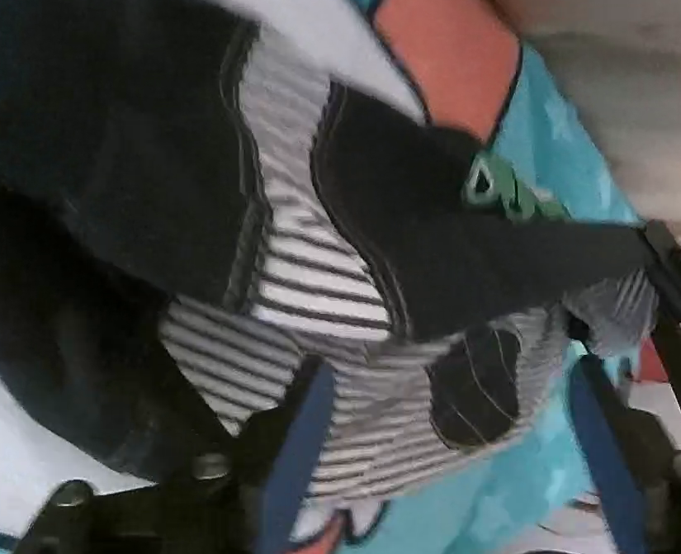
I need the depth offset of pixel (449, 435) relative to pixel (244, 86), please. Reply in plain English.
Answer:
Behind pixel (244, 86), at a greater camera distance, sits pixel (449, 435), by 12.3 centimeters.
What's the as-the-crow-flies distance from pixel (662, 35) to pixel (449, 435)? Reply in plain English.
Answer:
A straight line from pixel (662, 35) to pixel (449, 435) would be 25.2 centimeters long.
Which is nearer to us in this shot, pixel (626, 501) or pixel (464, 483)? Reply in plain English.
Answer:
Looking at pixel (626, 501) and pixel (464, 483), the camera sits closer to pixel (626, 501).
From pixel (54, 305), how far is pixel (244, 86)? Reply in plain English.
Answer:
distance from pixel (54, 305) to pixel (244, 86) is roughly 8.4 centimeters
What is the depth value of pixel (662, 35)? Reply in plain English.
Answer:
The distance from the camera to pixel (662, 35) is 20.8 centimeters.
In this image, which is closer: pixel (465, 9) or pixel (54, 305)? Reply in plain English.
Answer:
Of pixel (465, 9) and pixel (54, 305), the one in front from the camera's view is pixel (54, 305).
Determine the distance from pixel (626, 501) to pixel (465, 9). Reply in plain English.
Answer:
The direct distance between pixel (626, 501) and pixel (465, 9) works out to 27.8 centimeters.
